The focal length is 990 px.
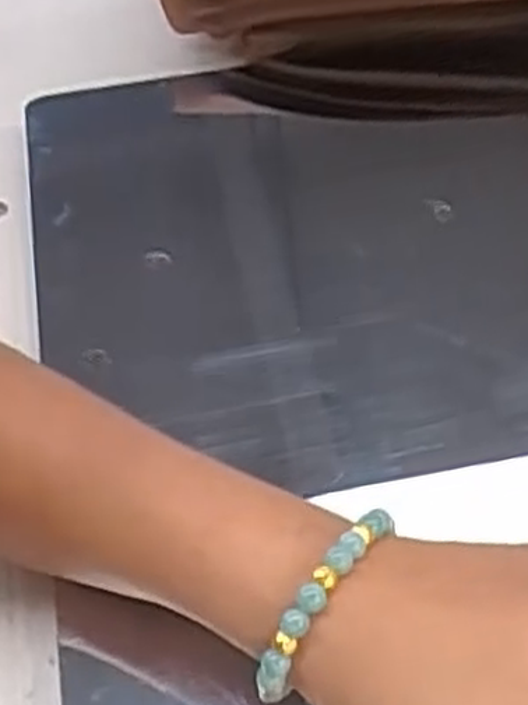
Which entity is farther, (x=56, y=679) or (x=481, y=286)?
(x=481, y=286)

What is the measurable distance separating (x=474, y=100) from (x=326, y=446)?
0.824 feet

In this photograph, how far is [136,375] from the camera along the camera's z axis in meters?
0.399

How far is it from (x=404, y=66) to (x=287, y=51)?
5.9 cm

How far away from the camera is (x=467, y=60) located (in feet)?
1.686

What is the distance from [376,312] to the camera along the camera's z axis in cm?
40.3

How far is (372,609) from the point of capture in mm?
248

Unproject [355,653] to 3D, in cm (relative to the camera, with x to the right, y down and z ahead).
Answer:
(2.3, 7.6, 24.4)

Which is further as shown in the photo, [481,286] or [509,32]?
[509,32]

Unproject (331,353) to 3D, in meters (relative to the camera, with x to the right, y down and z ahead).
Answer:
(0.026, 0.001, 0.380)

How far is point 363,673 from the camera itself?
0.243 metres

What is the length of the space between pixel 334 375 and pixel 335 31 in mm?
211

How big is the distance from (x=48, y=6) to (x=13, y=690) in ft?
1.349

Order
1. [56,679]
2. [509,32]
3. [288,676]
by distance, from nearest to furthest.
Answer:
[288,676] < [56,679] < [509,32]

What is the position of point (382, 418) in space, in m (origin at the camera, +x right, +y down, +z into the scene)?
(0.043, 0.024, 0.362)

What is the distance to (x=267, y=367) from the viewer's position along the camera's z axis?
386 mm

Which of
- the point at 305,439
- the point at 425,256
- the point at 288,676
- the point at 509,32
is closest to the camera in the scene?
the point at 288,676

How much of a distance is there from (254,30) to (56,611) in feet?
1.020

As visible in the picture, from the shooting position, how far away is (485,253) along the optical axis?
16.34 inches

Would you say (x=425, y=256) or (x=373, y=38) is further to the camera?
(x=373, y=38)

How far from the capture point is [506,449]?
34.3 centimetres

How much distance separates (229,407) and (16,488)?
0.114 metres

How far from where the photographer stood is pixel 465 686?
23.4cm
